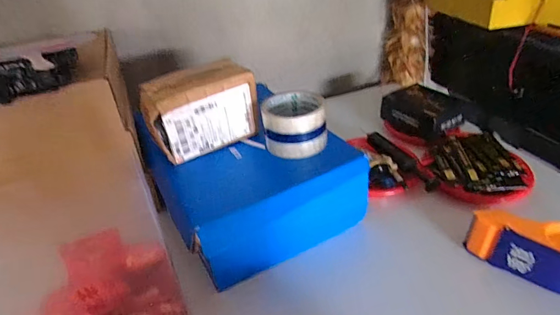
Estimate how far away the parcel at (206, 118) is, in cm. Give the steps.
Endpoints: (146, 125), (256, 83)
True span ~ 16.8 cm
Apparent span = sqrt((256 - 146)**2 + (125 - 83)**2) = 118 px
Focal length ~ 370 px
Depth = focal length * true span / apparent span = 370 * 16.8 / 118 = 52.7 cm
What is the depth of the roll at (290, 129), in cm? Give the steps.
Endpoints: (295, 91), (294, 159)
True span ~ 9.7 cm
Apparent span = sqrt((295 - 294)**2 + (159 - 91)**2) = 68 px
Depth = focal length * true span / apparent span = 370 * 9.7 / 68 = 52.8 cm
